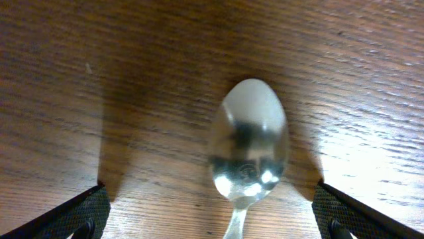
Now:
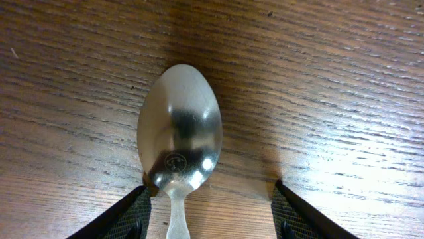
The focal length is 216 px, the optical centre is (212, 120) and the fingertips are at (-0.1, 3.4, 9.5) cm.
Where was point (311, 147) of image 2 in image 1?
[361, 155]
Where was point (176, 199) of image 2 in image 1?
[238, 209]
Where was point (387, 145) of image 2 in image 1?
out of view
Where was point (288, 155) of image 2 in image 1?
[338, 164]
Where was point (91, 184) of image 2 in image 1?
[140, 195]
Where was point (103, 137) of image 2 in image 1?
[161, 149]
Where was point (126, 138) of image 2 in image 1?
[184, 149]
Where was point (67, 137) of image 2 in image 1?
[125, 149]
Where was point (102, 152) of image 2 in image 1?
[157, 163]
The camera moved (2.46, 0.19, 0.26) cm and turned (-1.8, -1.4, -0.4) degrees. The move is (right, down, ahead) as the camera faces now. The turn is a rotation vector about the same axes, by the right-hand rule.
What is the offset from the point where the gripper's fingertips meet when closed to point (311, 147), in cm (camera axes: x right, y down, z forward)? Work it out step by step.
Match in image 1: (361, 155)
Lens distortion: small
With the camera's turn undone = (361, 155) rotated by (1.8, 1.4, 0.4) degrees = (368, 150)
Shift in x = 368 - 311 = 57 px
Pixels from centre = 368 - 212 = 156 px
Depth = (focal length * move right - pixels from centre * move ahead) / shift = (216 * 2.46 - 156 * 0.26) / 57 = (531.36 - 40.56) / 57 = 490.8 / 57 = 8.6 cm
Right of the camera = (x - centre x) * depth / focal length = (311 - 212) * 8.6 / 216 = 3.9 cm
Down from the camera = (y - centre y) * depth / focal length = (147 - 120) * 8.6 / 216 = 1.1 cm
Offset = (right, down, depth) - fingertips = (3.9, 1.1, 8.6) - (-0.1, 3.4, 9.5) = (4.0, -2.3, -0.9) cm
Between the fingers? no
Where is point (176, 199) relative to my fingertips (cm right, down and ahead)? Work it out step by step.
Match in image 1: (238, 209)
Lens distortion: small
With the camera's turn undone = (238, 209) rotated by (1.8, 1.4, 0.4) degrees = (242, 202)
Shift in x = 242 - 176 = 66 px
Pixels from centre = 242 - 212 = 30 px
Depth = (focal length * move right - pixels from centre * move ahead) / shift = (216 * 2.46 - 30 * 0.26) / 66 = (531.36 - 7.8) / 66 = 523.56 / 66 = 7.9 cm
Right of the camera = (x - centre x) * depth / focal length = (176 - 212) * 7.9 / 216 = -1.3 cm
Down from the camera = (y - centre y) * depth / focal length = (199 - 120) * 7.9 / 216 = 2.9 cm
Offset = (right, down, depth) - fingertips = (-1.3, 2.9, 7.9) - (-0.1, 3.4, 9.5) = (-1.2, -0.5, -1.6) cm
Between the fingers? maybe
